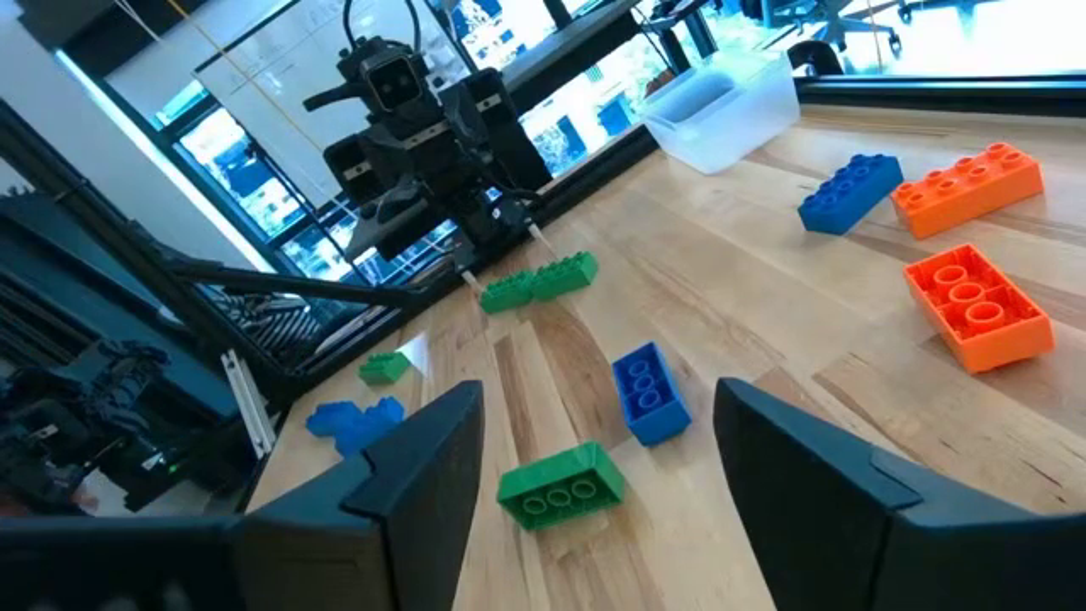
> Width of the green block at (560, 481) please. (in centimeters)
3.7 centimeters
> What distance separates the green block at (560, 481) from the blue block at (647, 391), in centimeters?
7.3 centimeters
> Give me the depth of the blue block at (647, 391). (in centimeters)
32.4 centimeters
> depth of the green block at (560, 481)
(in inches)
11.7 inches
